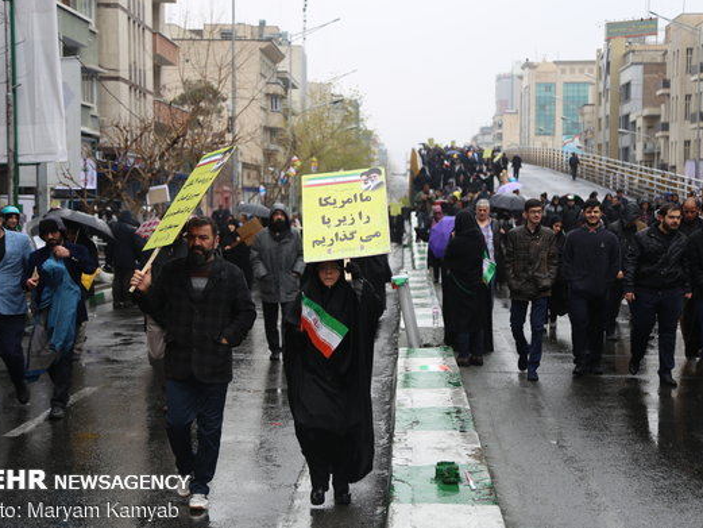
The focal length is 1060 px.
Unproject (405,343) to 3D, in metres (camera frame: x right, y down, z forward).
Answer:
(0.66, 0.97, 12.90)

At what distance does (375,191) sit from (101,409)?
4432 millimetres

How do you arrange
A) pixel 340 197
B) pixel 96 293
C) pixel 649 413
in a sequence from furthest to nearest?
pixel 96 293, pixel 649 413, pixel 340 197

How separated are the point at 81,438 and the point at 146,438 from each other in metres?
0.51

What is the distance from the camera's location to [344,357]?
241 inches

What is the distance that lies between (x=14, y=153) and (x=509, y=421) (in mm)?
10263

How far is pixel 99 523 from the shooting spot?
20.2 ft

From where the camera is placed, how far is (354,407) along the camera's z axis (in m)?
6.13

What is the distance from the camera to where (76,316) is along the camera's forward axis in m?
9.23

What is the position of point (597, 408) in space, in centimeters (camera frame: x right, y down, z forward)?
(217, 127, 936)

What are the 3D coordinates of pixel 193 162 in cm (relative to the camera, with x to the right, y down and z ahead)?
(-467, -300, 3143)

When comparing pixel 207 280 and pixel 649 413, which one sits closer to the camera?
pixel 207 280

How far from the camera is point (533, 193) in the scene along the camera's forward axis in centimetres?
5110

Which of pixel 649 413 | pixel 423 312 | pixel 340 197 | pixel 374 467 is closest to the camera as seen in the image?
pixel 340 197

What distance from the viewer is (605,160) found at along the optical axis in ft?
203

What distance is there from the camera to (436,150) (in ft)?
150

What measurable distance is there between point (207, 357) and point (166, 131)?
2688 centimetres

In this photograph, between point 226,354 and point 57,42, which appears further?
point 57,42

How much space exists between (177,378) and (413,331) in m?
6.10

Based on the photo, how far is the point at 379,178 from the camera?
6.22 metres

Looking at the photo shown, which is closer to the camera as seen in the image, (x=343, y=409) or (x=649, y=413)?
(x=343, y=409)

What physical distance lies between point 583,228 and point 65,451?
5.76m

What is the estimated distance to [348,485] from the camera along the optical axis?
6.69 metres
